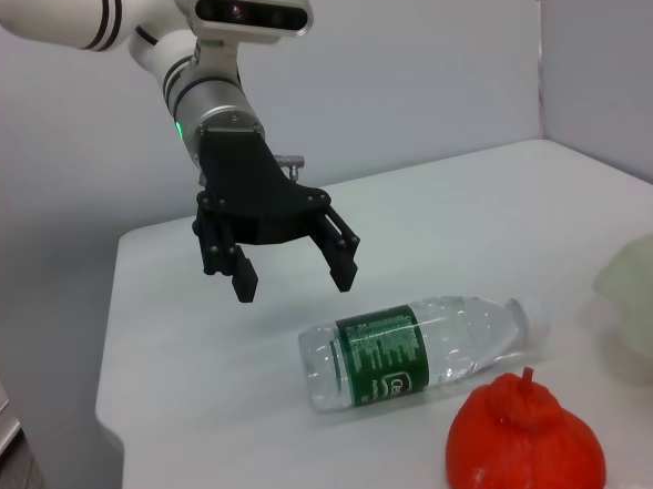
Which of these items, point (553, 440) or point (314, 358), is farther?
point (314, 358)

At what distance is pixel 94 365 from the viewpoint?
95.4cm

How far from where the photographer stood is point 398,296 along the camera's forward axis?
2.012 feet

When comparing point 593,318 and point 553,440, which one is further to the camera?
point 593,318

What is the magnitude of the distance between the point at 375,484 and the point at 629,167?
1.820ft

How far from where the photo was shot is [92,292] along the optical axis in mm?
917

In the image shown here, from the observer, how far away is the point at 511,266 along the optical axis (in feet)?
2.066

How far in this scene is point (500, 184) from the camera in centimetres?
82.3

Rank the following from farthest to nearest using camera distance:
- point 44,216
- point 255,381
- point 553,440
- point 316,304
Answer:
point 44,216 → point 316,304 → point 255,381 → point 553,440

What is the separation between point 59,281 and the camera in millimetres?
899

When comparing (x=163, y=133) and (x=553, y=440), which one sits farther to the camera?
(x=163, y=133)

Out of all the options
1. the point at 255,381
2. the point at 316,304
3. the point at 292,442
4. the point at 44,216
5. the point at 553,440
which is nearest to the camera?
the point at 553,440

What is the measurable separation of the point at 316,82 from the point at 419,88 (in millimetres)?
140

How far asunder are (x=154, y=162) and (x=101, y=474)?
0.492 meters

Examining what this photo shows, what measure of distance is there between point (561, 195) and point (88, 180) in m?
0.580

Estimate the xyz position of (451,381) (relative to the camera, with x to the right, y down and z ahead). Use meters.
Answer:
(0.091, 0.100, 0.486)

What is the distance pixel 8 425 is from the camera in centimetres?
161.2

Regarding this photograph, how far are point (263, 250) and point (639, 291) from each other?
400 millimetres

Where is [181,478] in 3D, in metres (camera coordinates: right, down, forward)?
(-0.095, 0.153, 0.442)

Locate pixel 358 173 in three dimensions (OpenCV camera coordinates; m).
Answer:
(0.045, -0.099, 0.935)

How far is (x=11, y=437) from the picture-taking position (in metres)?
1.599

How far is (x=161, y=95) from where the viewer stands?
843 mm

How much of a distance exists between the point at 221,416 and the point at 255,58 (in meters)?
0.508
